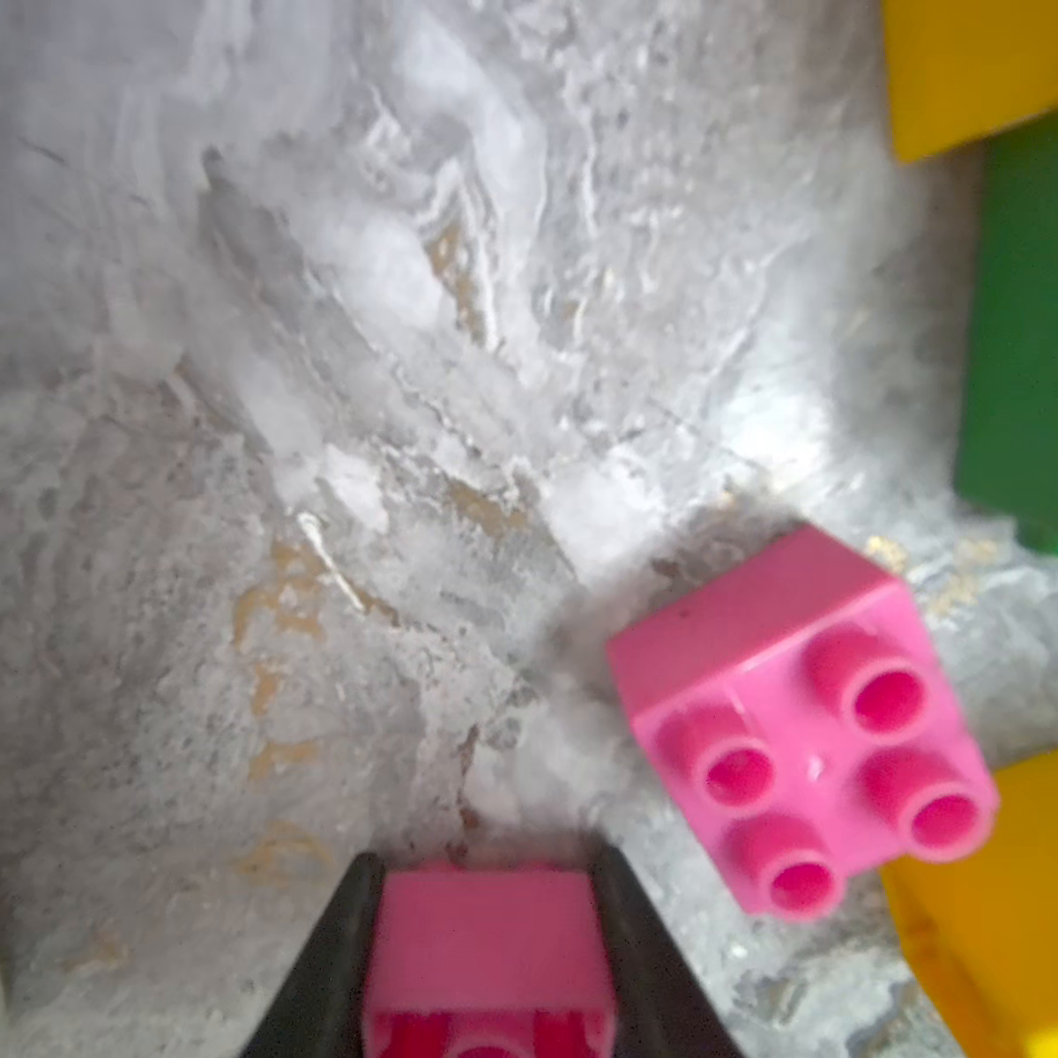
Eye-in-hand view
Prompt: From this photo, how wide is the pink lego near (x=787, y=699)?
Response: About 0.031 m.

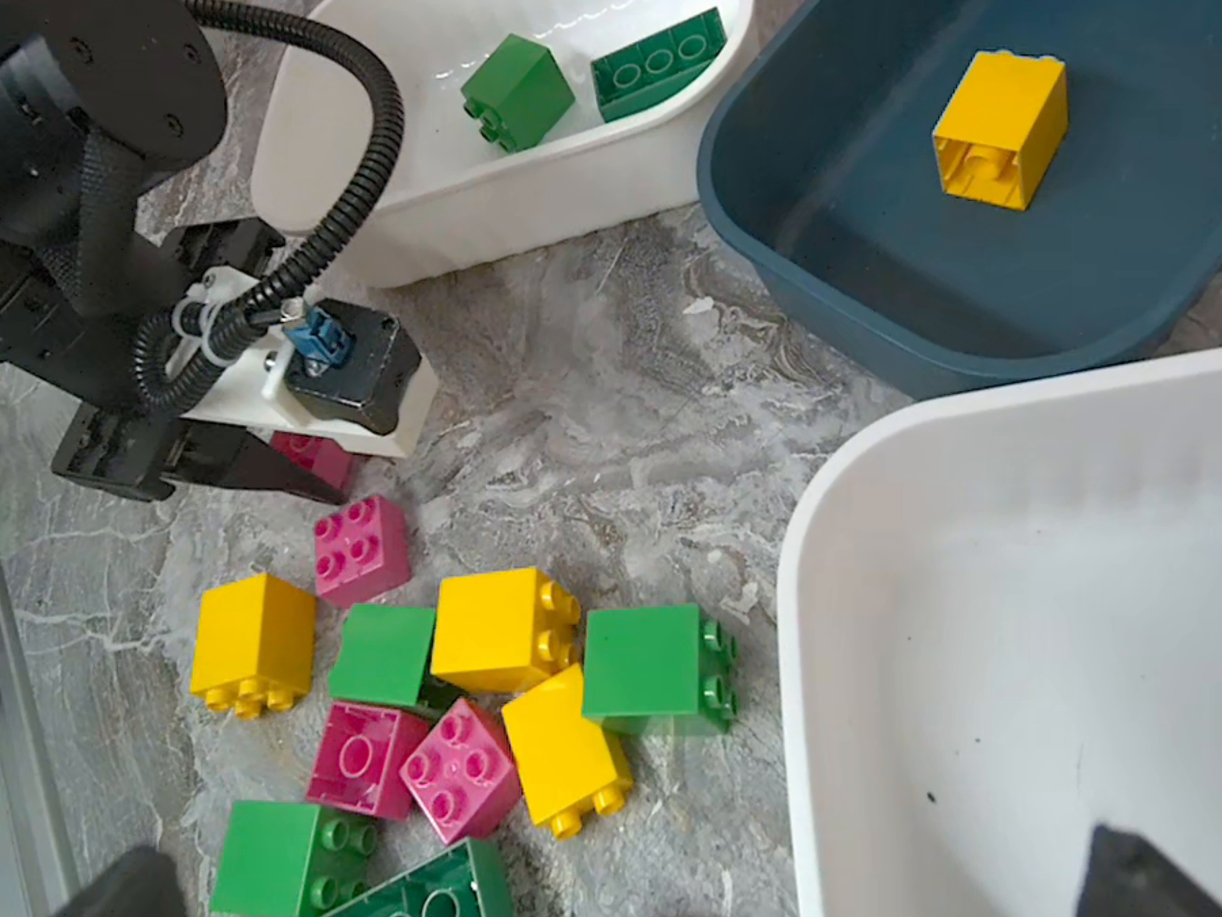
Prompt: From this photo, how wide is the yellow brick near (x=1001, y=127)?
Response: About 0.041 m.

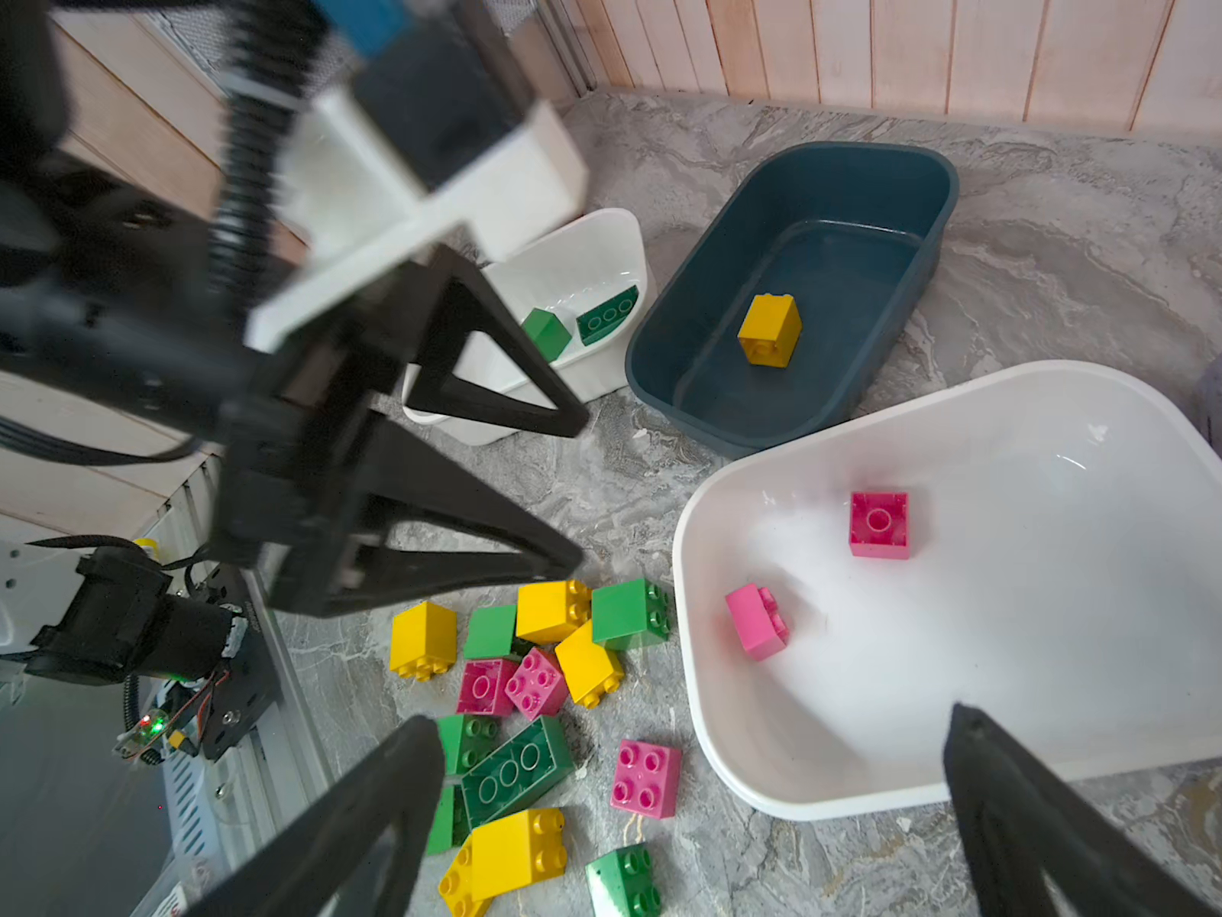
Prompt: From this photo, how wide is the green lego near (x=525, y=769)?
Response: About 0.040 m.

